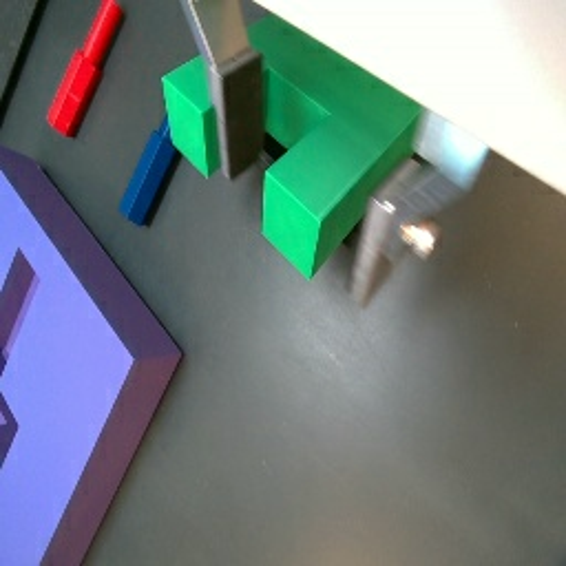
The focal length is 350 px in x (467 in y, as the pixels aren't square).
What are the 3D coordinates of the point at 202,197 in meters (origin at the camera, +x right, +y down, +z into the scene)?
(-0.057, -0.051, 0.269)

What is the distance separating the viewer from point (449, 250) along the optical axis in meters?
0.20

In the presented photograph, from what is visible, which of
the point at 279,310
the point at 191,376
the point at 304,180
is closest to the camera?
the point at 304,180

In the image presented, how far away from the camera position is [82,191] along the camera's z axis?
0.32 metres

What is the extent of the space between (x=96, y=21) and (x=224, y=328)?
23.6 cm

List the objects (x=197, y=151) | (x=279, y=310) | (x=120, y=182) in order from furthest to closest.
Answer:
(x=120, y=182)
(x=279, y=310)
(x=197, y=151)

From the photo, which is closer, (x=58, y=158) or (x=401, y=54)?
(x=401, y=54)

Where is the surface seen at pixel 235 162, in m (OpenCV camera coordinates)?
(-0.020, -0.045, 0.171)

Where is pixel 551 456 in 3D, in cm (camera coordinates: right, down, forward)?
(14.3, 6.7, 17.8)

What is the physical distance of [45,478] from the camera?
240 mm

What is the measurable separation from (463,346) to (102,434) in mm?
229

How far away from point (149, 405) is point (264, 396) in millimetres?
90

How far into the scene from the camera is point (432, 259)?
0.20 meters

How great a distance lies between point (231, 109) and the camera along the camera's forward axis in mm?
151

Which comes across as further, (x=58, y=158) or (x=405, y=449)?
(x=58, y=158)

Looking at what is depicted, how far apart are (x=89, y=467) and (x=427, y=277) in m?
0.24

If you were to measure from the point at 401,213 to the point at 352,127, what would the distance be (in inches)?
2.72

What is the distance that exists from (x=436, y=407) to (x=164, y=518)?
0.21 meters

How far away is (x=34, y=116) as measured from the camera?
1.155ft

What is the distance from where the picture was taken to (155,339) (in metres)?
0.25

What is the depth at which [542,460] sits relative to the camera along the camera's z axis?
0.18m

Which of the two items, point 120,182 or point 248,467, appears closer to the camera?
point 248,467

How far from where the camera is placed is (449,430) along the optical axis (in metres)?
0.20
